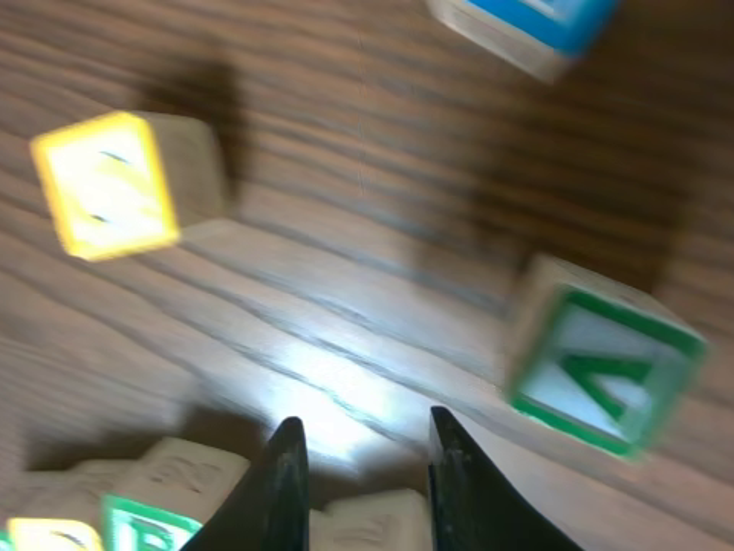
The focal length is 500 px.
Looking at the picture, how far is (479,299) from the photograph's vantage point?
13.1cm

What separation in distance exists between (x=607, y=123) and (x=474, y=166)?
0.103 feet

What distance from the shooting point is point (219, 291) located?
147mm

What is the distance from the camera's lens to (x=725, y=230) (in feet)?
0.38

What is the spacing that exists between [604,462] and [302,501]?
89 mm

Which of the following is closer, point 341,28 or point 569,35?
point 569,35

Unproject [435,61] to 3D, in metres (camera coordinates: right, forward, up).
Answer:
(0.017, 0.121, 0.052)

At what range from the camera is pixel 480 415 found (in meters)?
0.14

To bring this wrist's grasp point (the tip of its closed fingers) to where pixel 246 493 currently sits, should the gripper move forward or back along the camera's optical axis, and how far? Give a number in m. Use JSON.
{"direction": "back", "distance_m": 0.028}

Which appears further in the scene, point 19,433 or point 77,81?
point 19,433

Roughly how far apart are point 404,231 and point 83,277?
105 mm

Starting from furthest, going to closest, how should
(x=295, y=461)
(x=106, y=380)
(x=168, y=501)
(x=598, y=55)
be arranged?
(x=106, y=380) → (x=168, y=501) → (x=598, y=55) → (x=295, y=461)

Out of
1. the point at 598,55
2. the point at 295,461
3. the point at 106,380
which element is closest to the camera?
the point at 295,461

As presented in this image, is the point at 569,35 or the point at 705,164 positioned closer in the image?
the point at 569,35

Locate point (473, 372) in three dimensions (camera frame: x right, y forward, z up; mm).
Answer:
(29, 136, -26)

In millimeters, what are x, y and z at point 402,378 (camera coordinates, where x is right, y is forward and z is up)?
(10, 141, -29)

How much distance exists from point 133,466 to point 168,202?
101 mm

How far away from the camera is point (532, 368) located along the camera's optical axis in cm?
10.1

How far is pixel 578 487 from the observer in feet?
0.45

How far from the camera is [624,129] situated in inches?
4.56

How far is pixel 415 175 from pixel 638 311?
0.198 feet

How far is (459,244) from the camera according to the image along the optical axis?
0.13 meters

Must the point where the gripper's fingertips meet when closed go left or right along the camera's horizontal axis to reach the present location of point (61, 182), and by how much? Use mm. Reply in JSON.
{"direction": "left", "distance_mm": 70}

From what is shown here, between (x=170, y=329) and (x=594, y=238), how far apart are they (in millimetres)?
124

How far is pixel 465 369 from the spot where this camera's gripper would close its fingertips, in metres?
0.05

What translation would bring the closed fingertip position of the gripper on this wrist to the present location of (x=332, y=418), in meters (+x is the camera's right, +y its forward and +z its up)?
(-0.007, 0.053, -0.008)

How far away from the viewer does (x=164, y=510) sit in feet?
0.43
